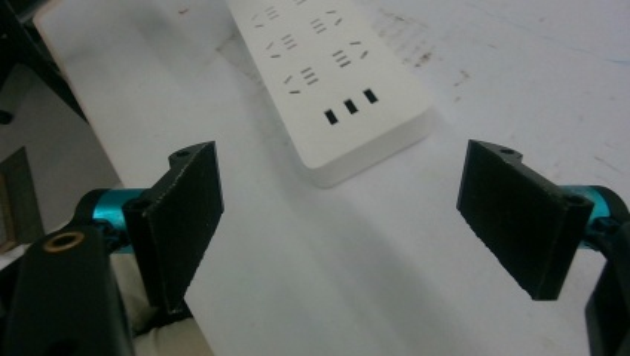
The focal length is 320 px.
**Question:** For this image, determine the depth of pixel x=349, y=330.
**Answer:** 17.5 centimetres

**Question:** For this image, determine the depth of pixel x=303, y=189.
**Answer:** 21.7 centimetres

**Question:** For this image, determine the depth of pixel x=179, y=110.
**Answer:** 28.7 centimetres

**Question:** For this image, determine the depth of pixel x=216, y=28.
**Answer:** 32.4 centimetres

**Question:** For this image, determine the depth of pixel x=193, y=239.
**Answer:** 9.1 centimetres

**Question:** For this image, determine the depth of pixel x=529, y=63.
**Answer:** 21.4 centimetres

